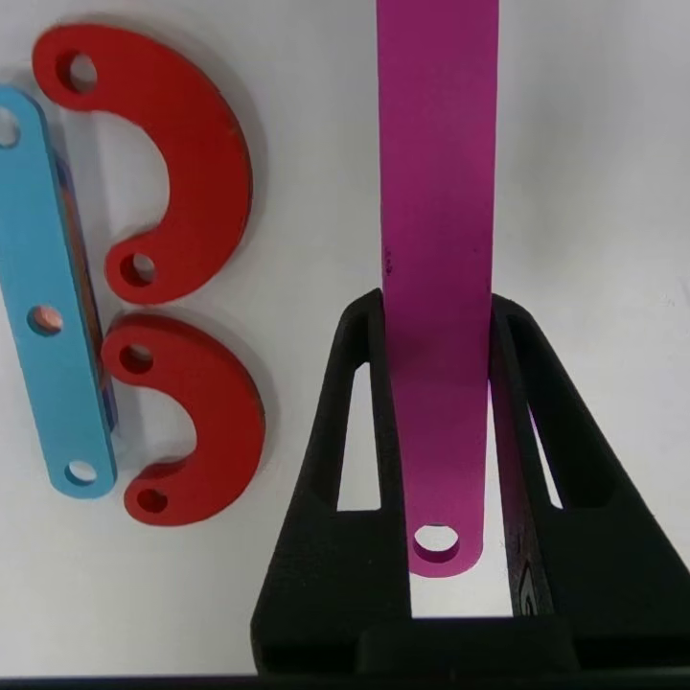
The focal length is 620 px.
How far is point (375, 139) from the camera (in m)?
0.164
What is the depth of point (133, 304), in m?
0.173
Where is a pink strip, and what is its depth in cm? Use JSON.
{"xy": [434, 32], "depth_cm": 10.1}
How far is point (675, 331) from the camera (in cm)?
18.7
